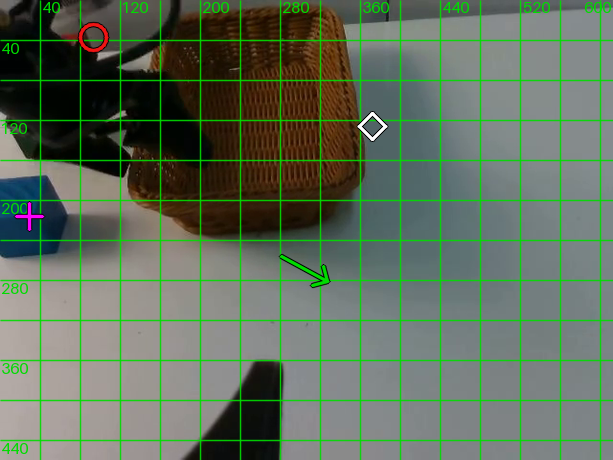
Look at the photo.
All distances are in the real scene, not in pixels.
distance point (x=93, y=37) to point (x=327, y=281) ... 541 mm
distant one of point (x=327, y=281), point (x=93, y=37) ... Point (x=93, y=37)
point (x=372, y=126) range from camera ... 610 mm
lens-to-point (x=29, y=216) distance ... 486 mm
